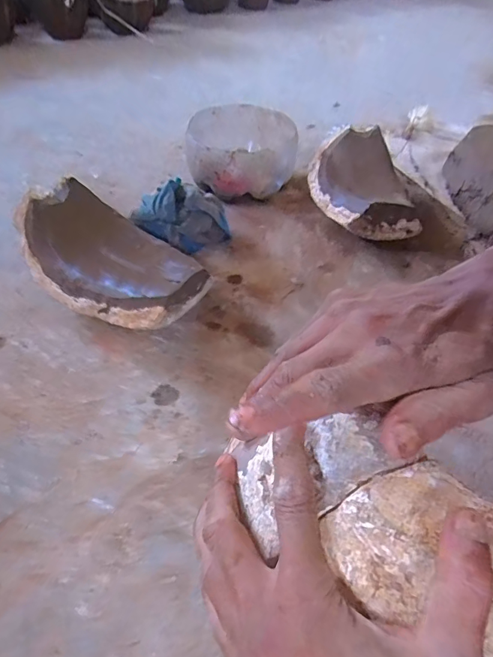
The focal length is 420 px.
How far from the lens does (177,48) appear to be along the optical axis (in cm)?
163.8

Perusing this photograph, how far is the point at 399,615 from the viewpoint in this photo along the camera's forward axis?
185 mm

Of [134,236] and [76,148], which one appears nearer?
[134,236]

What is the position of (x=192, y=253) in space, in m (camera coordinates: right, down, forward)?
(-0.103, -0.143, 0.806)

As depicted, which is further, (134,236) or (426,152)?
(426,152)

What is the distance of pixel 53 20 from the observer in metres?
1.631

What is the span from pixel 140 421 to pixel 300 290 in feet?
1.169

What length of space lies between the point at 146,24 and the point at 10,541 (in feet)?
6.413

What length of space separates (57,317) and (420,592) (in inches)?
25.42

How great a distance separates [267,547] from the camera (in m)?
0.226

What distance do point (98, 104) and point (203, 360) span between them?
96.4 centimetres

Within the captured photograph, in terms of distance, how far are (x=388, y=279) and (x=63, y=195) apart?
595 millimetres

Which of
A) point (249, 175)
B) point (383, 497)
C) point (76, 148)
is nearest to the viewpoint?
point (383, 497)

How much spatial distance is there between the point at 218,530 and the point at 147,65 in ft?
5.448

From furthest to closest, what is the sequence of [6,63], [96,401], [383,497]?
[6,63] → [96,401] → [383,497]

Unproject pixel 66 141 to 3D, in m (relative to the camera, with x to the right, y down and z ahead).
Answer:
(-0.463, -0.483, 1.091)

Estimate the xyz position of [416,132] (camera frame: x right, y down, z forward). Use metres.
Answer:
(0.497, -0.574, 1.238)

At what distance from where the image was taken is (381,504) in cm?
20.0

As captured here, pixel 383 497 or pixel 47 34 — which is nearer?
pixel 383 497

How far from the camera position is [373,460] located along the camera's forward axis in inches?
8.49

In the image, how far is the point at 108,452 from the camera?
543 millimetres

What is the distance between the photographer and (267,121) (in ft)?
3.310

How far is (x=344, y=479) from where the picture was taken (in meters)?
0.210
